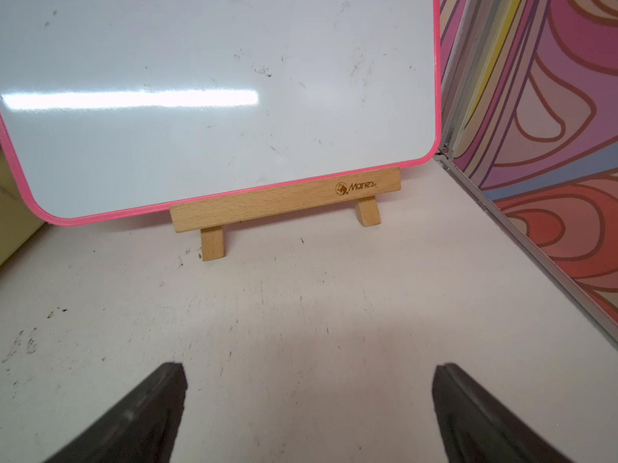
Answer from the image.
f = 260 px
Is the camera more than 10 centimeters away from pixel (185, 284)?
Yep

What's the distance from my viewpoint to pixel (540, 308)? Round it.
Around 20 centimeters

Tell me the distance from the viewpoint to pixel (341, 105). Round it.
Around 23 centimeters

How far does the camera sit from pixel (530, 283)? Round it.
Around 22 centimeters

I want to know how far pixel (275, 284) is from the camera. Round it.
Around 22 centimeters

